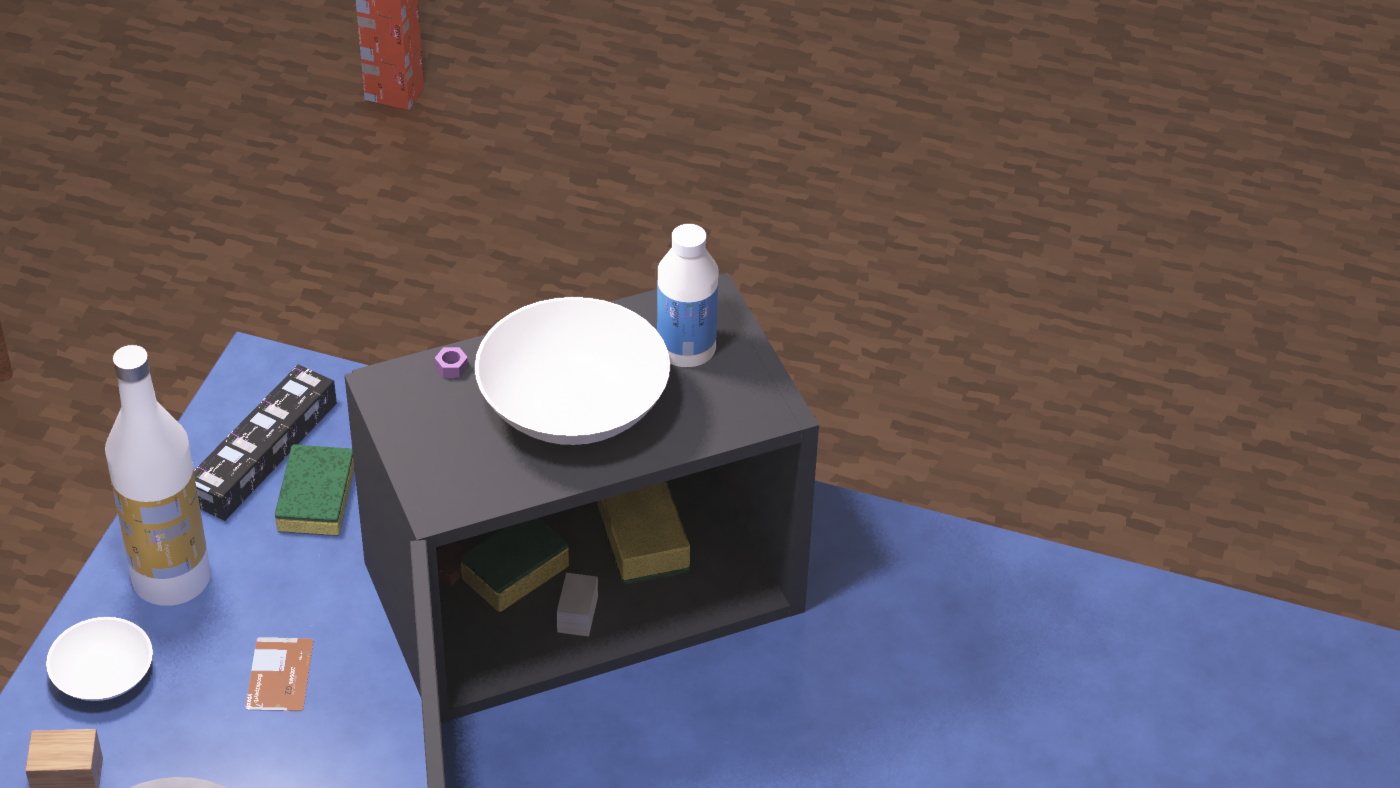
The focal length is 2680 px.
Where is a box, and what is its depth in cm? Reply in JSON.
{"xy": [263, 440], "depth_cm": 268.5}
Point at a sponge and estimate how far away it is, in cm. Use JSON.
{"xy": [314, 490], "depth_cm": 265.3}
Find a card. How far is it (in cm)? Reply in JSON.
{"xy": [279, 674], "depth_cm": 252.4}
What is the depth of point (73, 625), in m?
2.529
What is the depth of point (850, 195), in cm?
436.5
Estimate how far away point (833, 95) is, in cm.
454.2
